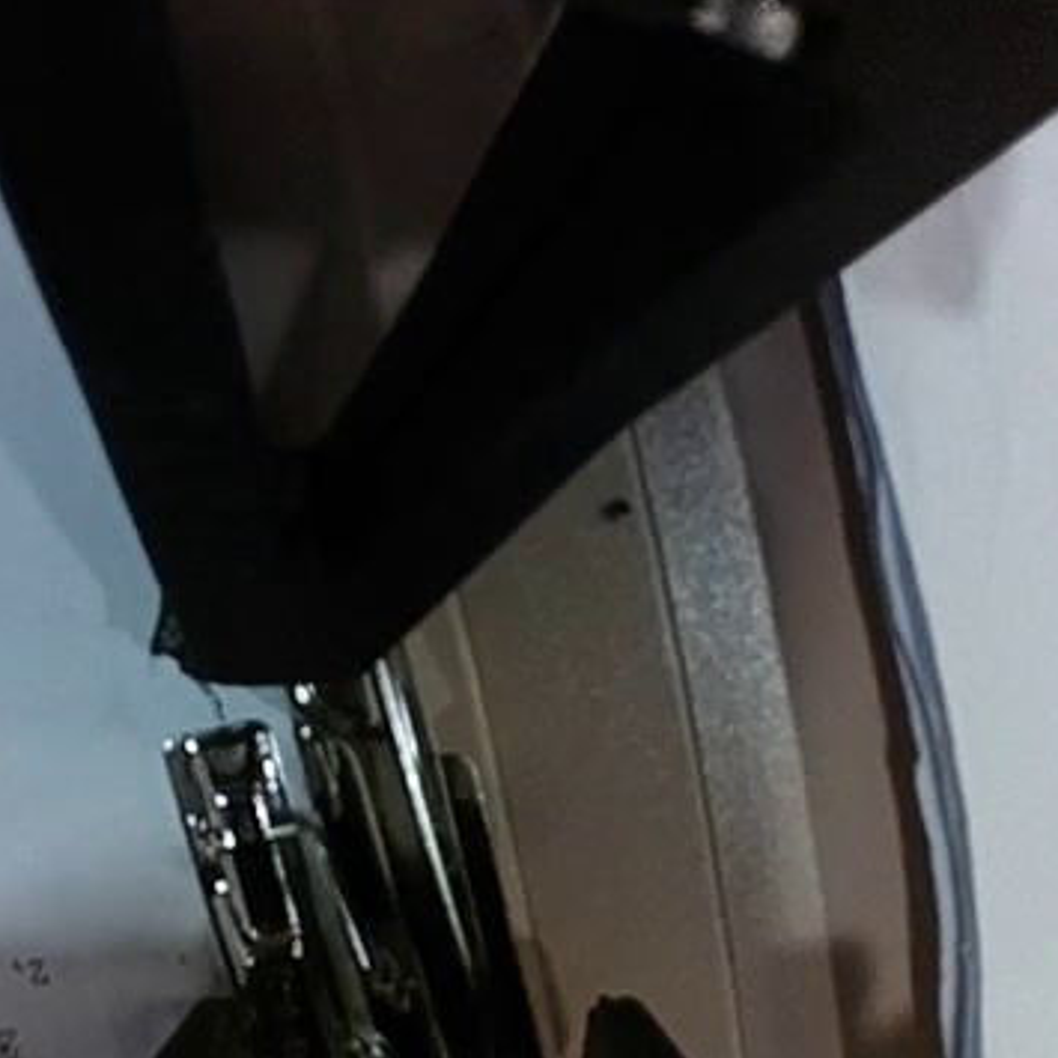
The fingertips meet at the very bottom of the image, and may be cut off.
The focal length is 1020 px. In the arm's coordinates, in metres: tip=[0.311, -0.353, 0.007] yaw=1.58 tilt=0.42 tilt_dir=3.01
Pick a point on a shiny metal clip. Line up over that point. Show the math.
Shiny metal clip: at (335, 984)
Where the gripper would land: (416, 1026)
Gap right in the picture ~ -0.008 m
Gap up in the picture ~ 0.005 m
Picture right, in the arm's axes = (cos(yaw), sin(yaw)) = (cos(1.58), sin(1.58)) = (-0.009, 1.000)
Picture up, in the arm's axes = (-sin(yaw), cos(yaw)) = (-1.000, -0.009)
Move = gap right * picture right + gap up * picture up = -0.008 * (-0.009, 1.000) + 0.005 * (-1.000, -0.009) = (-0.005, -0.008) m
Goal = tip + move = (0.311, -0.353) + (-0.005, -0.008) = (0.306, -0.361) m
Length of the move = sqrt((-0.005)**2 + (-0.008)**2) = 0.009 m
Lined up before moving (within 0.02 m)? 0.009 < 0.02, so yes
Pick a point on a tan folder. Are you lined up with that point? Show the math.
Tan folder: at (573, 716)
Where the gripper would land: (416, 1026)
Gap right in the picture ~ 0.016 m
Gap up in the picture ~ 0.034 m
Picture right, in the arm's axes = (cos(yaw), sin(yaw)) = (cos(1.58), sin(1.58)) = (-0.009, 1.000)
Picture up, in the arm's axes = (-sin(yaw), cos(yaw)) = (-1.000, -0.009)
Move = gap right * picture right + gap up * picture up = 0.016 * (-0.009, 1.000) + 0.034 * (-1.000, -0.009) = (-0.034, 0.016) m
Goal = tip + move = (0.311, -0.353) + (-0.034, 0.016) = (0.277, -0.337) m
Length of the move = sqrt((-0.034)**2 + 0.016**2) = 0.038 m
Lined up (within 0.02 m)? 0.038 >= 0.02, so no
